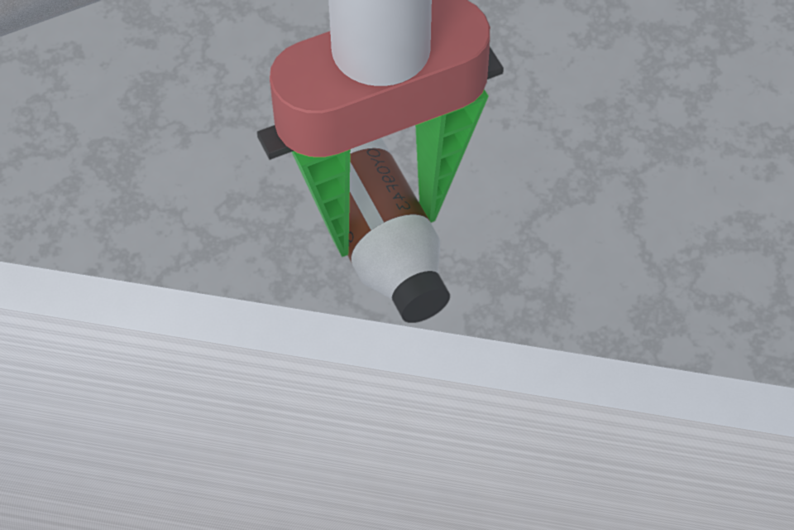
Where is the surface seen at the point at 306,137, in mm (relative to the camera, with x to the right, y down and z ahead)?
(-44, -62, 766)

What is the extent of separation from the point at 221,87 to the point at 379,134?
1.280 metres

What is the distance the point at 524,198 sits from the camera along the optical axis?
6.355ft

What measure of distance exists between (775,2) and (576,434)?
162.9cm

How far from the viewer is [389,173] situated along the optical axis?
2.935 ft

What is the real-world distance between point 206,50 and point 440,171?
125.6 cm

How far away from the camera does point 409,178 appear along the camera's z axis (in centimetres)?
195.3

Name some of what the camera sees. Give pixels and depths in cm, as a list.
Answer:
- bottle (393, 235): 86.8 cm

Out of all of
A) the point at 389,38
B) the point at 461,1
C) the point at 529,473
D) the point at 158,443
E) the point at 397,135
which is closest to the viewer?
the point at 529,473

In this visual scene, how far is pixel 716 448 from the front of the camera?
1.919 ft

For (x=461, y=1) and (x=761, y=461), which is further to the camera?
(x=461, y=1)

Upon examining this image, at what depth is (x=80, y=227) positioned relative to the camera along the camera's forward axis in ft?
6.283

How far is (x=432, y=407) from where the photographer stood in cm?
59.9

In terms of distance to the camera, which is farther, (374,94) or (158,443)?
(374,94)

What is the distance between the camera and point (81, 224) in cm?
191.8

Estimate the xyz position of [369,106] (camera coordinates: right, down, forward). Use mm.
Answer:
(-13, -76, 759)

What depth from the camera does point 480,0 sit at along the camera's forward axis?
2.111 meters

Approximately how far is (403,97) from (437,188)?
0.113m
